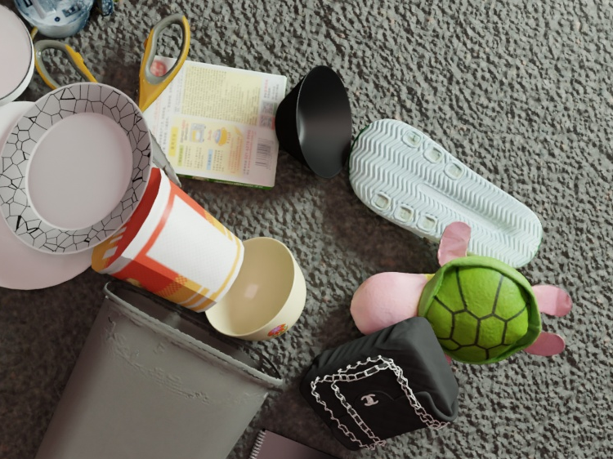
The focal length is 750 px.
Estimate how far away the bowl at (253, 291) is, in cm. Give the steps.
Edges: (281, 242), (230, 337)
Physical size: about 12.0 cm
Size in pixels = sqrt((281 - 230)^2 + (337 - 242)^2) = 108 px
Depth = focal length * physical size / size in pixels = 750 * 12.0 / 108 = 83.3 cm
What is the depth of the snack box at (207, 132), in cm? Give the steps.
Edges: (143, 112), (276, 134)
Physical size: about 15.4 cm
Size in pixels = sqrt((276 - 143)^2 + (134 - 112)^2) = 135 px
Depth = focal length * physical size / size in pixels = 750 * 15.4 / 135 = 85.6 cm
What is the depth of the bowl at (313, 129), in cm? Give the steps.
Edges: (321, 65), (322, 177)
Physical size: about 12.8 cm
Size in pixels = sqrt((322 - 321)^2 + (177 - 65)^2) = 112 px
Depth = focal length * physical size / size in pixels = 750 * 12.8 / 112 = 85.7 cm
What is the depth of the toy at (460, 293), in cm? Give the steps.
Edges: (357, 287), (564, 349)
Physical size: about 24.2 cm
Size in pixels = sqrt((564 - 357)^2 + (349 - 287)^2) = 216 px
Depth = focal length * physical size / size in pixels = 750 * 24.2 / 216 = 84.0 cm
